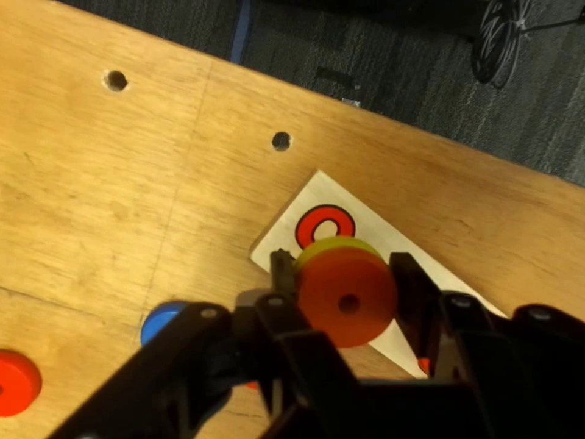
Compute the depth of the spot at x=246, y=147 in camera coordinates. 209 mm.
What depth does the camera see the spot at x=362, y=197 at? 218 mm.
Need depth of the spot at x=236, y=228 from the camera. 219 mm.
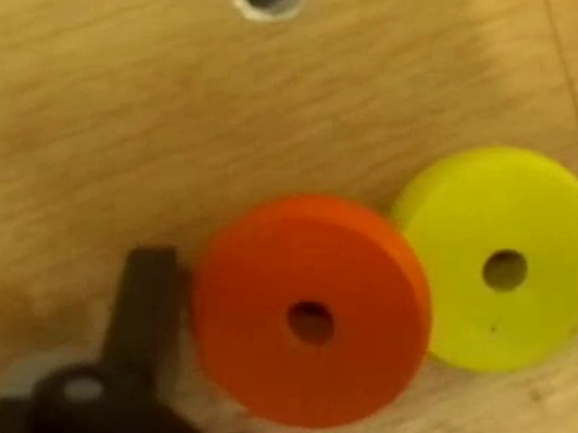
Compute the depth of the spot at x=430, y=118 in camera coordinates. 168 mm.
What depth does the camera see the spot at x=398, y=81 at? 166 mm.
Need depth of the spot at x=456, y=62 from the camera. 166 mm.
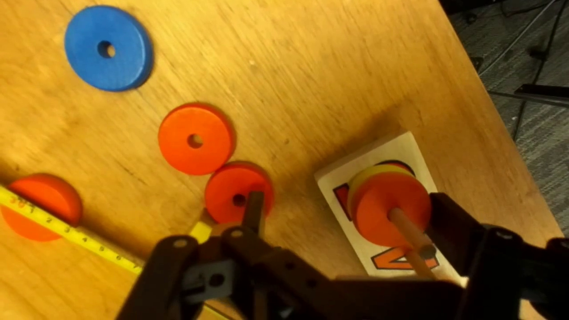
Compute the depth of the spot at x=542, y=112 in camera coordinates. 1070 mm.
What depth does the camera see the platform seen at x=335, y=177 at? 167 mm.
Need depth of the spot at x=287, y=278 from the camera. 87 mm.
